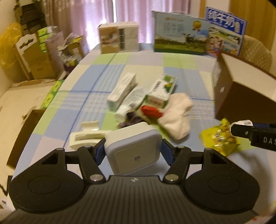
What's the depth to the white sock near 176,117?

I'd estimate 9.2in.

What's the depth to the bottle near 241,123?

I'd estimate 6.1in.

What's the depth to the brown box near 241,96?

I'd estimate 8.4in.

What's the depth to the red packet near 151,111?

I'd estimate 10.4in.

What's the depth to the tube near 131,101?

I'd estimate 12.5in.

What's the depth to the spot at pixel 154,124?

I'd estimate 11.2in.

